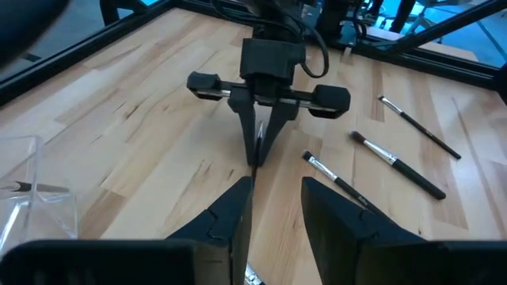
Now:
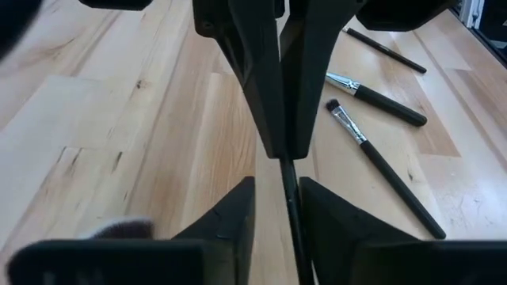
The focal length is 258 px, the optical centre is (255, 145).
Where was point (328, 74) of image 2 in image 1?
[372, 146]
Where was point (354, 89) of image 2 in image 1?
[392, 161]
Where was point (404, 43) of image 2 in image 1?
[449, 131]
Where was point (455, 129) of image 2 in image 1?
[471, 209]
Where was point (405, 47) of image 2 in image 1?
[449, 135]
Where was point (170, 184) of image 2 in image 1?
[258, 195]
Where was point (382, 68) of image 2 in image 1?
[422, 149]
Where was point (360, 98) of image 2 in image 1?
[396, 168]
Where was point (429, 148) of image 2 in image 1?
[443, 217]
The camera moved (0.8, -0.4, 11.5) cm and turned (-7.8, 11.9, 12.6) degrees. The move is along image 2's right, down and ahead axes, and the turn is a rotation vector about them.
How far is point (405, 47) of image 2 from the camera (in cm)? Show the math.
Match in image 1: (449, 135)
Lens distortion: small
Without the rotation = (449, 135) rotated by (7.8, -11.9, -12.6) degrees = (370, 70)
Shift in x = 370 − 405 = -35 px
Pixels from centre = 370 − 255 = 115 px
Depth = (focal length × move right − pixels from centre × move ahead) / shift = (258 × 0.8 − 115 × 11.5) / (-35) = (206.4 − 1322.5) / (-35) = -1116.1 / (-35) = 31.9 cm
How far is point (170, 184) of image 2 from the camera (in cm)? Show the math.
Match in image 1: (258, 195)
Lens distortion: small
Without the rotation = (258, 195) rotated by (7.8, -11.9, -12.6) degrees = (212, 164)
Shift in x = 212 − 170 = 42 px
Pixels from centre = 212 − 255 = -43 px
Depth = (focal length × move right − pixels from centre × move ahead) / shift = (258 × 0.8 − (-43) × 11.5) / 42 = (206.4 − (-494.5)) / 42 = 700.9 / 42 = 16.7 cm
